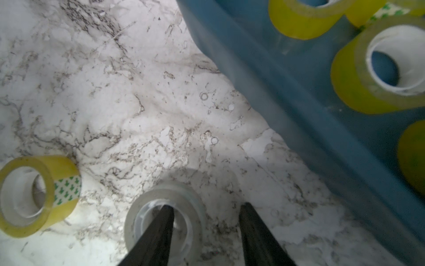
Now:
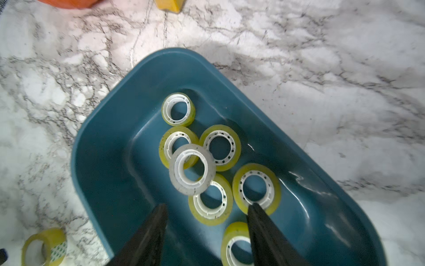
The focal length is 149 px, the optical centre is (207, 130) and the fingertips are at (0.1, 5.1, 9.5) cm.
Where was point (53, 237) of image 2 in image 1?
[55, 164]
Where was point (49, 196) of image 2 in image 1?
[42, 105]
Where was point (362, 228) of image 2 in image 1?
out of view
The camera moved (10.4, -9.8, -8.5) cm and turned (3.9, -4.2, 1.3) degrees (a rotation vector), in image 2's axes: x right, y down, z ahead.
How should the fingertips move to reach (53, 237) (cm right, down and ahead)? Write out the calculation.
Same point in image 1: (55, 164)
Lens distortion: small, but non-square pixels can throw off triangulation
Estimated depth ≈ 19.4 cm
Right of the camera ≈ -20.2 cm
Down from the camera ≈ 13.1 cm
Offset = (right, down, depth) − fingertips = (-20.2, 13.1, 19.4) − (0.1, 5.1, 9.5) = (-20.3, 8.0, 9.9) cm
Between the fingers? no
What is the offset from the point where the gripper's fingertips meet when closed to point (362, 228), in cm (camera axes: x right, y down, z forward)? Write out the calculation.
Same point in image 1: out of view, so can't triangulate
Estimated depth ≈ 9.6 cm
Right of the camera ≈ 10.0 cm
Down from the camera ≈ 6.0 cm
Offset = (right, down, depth) − fingertips = (10.0, 6.0, 9.6) − (0.1, 5.1, 9.5) = (9.9, 0.9, 0.1) cm
Between the fingers? no
